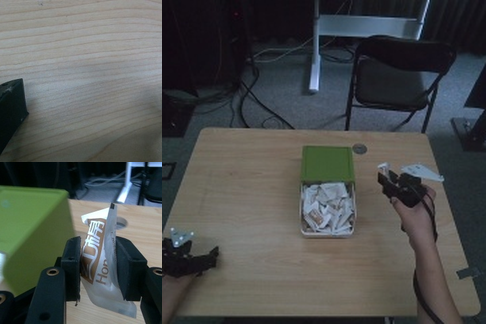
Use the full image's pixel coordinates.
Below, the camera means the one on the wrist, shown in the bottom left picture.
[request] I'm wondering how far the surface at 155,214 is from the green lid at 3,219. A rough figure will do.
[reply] Approx. 0.32 m
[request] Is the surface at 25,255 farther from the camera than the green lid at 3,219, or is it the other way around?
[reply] The green lid at 3,219
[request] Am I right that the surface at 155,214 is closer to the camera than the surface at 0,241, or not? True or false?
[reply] False
